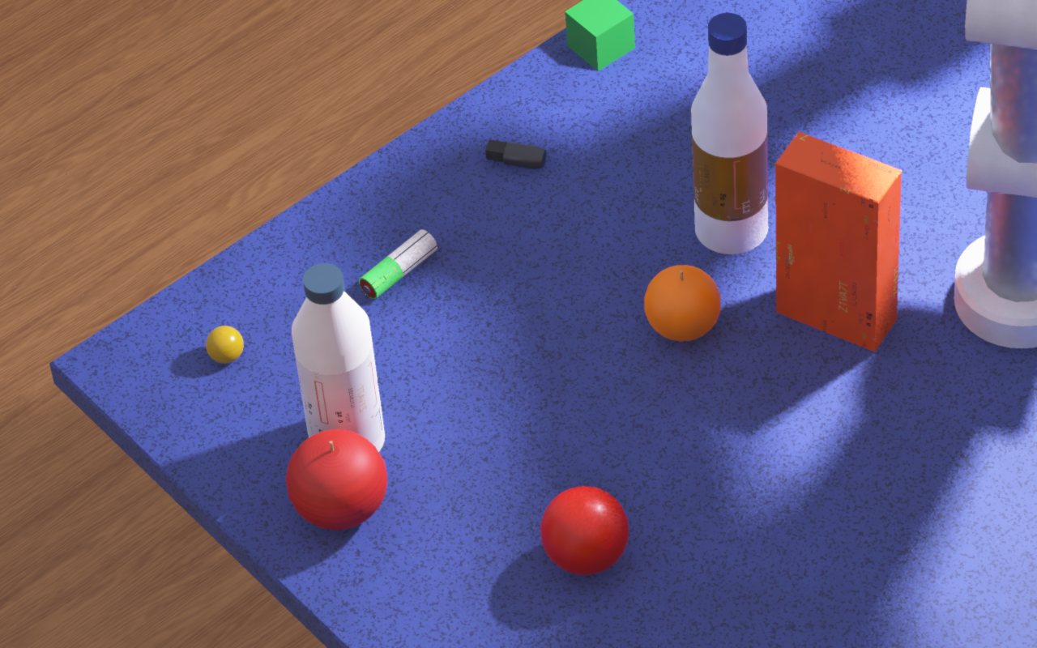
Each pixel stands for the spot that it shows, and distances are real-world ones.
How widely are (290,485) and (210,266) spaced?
285 mm

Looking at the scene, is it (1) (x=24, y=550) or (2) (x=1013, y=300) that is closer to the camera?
(2) (x=1013, y=300)

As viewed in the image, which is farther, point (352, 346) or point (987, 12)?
point (352, 346)

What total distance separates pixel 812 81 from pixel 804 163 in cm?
31.3

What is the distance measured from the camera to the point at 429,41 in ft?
14.130

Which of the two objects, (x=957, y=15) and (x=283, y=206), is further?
(x=283, y=206)

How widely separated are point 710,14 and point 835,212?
406 millimetres

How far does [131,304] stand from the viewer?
13.334 feet

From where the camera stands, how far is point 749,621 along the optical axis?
271.8cm

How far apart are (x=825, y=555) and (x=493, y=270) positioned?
39.2 cm

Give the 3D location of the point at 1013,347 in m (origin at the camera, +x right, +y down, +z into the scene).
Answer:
(0.391, 0.019, 2.870)

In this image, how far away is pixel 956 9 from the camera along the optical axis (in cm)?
312.4

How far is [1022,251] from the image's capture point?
9.233 ft

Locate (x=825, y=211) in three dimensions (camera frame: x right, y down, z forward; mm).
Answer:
(236, -87, 2787)

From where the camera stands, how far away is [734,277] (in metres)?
2.940

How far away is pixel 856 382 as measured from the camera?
2861 millimetres

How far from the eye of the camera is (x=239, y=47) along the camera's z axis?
14.171 ft
